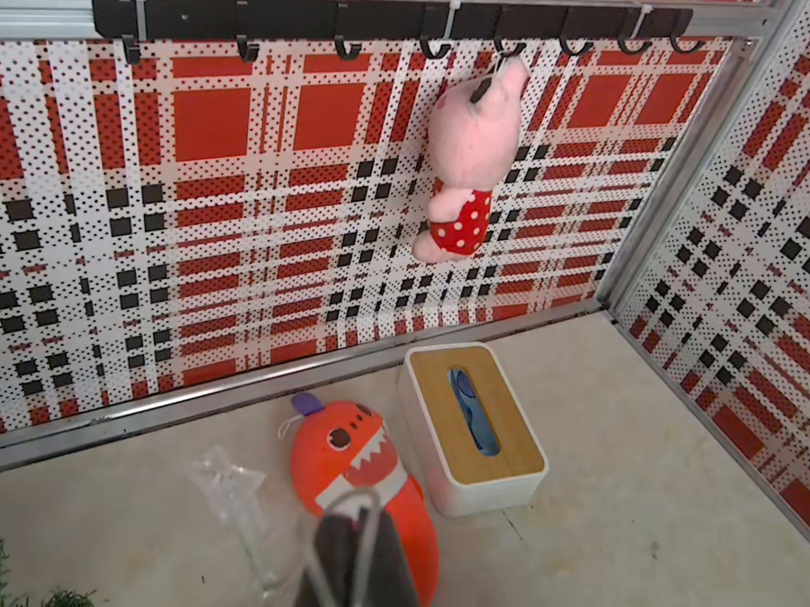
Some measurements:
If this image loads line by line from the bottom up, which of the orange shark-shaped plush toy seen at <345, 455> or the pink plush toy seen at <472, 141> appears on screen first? the orange shark-shaped plush toy
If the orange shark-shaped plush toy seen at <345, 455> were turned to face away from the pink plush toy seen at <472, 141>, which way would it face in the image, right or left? left
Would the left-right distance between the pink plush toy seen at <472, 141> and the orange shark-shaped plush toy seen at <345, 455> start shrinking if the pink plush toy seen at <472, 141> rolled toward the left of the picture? yes
